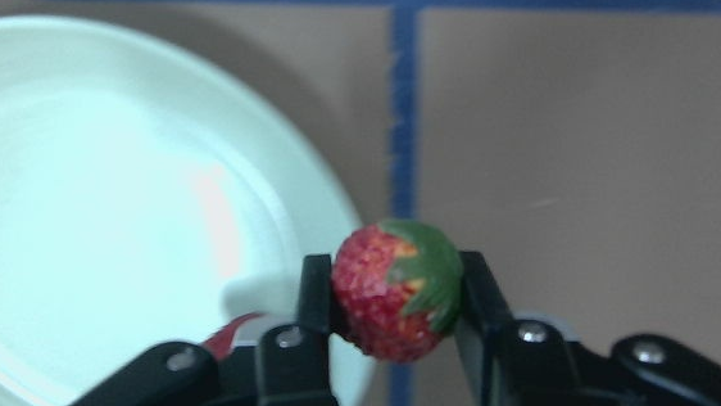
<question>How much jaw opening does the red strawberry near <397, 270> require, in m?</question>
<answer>Roughly 0.027 meters</answer>
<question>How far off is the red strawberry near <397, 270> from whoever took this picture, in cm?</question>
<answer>Roughly 12.4 centimeters</answer>
